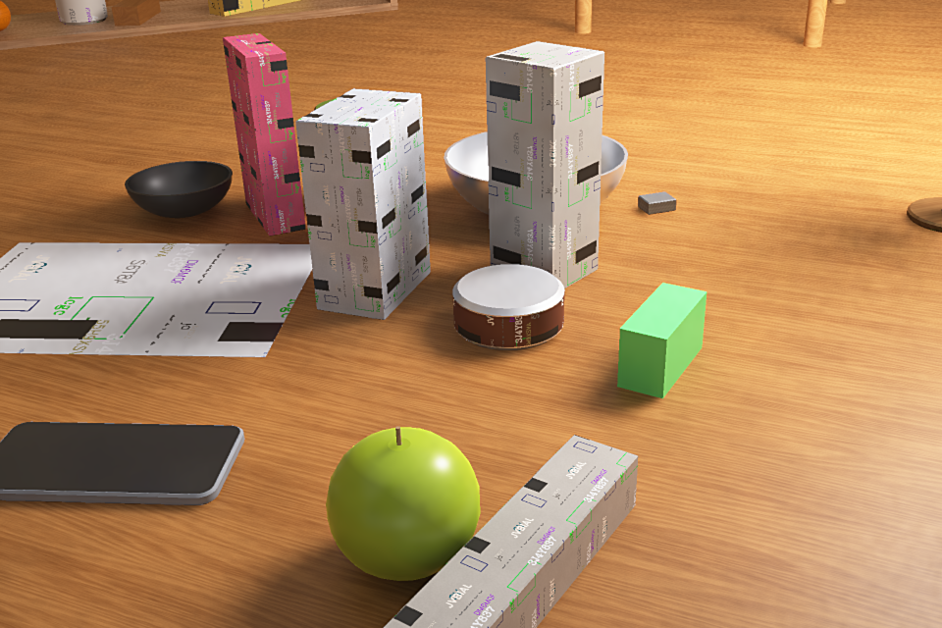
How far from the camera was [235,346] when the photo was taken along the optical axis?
2.479ft

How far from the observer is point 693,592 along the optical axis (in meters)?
0.510

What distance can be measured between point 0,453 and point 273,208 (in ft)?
1.247

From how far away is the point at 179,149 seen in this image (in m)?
1.196

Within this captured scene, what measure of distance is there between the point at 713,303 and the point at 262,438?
372mm

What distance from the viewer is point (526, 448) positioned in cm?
62.6

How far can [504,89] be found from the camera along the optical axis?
0.768m

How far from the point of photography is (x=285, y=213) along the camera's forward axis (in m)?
0.944

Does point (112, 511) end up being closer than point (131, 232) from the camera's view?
Yes

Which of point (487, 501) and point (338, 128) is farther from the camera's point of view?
point (338, 128)

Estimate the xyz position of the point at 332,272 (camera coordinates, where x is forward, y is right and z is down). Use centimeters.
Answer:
(78.4, -10.9, -3.3)

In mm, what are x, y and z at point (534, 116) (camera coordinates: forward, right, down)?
(758, 48, -150)

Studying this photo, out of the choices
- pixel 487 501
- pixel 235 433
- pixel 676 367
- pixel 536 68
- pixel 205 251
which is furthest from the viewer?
pixel 205 251

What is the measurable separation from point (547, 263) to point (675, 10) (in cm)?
122.6

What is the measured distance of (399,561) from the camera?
490mm

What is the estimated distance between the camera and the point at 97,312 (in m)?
0.814

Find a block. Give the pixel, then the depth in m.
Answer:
(661, 340), 0.654 m

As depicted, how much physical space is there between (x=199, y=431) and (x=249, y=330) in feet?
0.498
